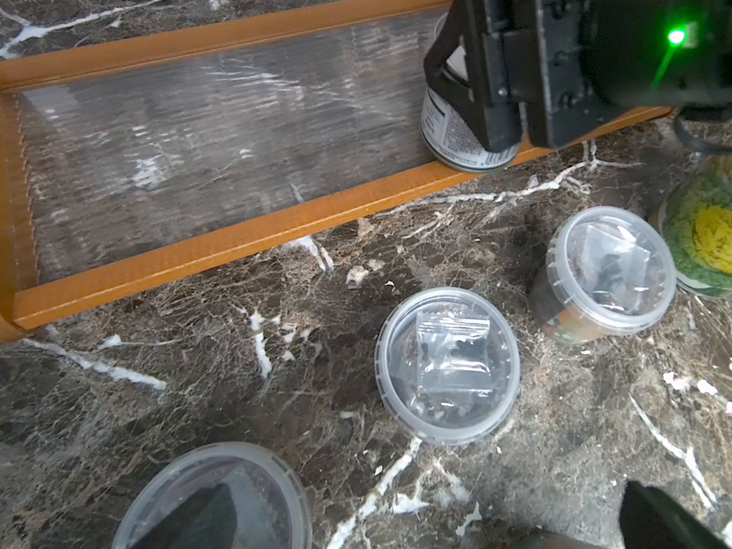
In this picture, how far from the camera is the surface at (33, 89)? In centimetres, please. around 33.1 centimetres
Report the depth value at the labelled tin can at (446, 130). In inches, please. around 10.2 inches
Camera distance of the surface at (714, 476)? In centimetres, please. around 21.5 centimetres
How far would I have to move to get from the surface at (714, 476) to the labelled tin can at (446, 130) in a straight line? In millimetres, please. around 262 millimetres
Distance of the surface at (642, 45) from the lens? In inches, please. around 4.8 inches
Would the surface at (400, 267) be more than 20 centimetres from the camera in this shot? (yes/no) yes
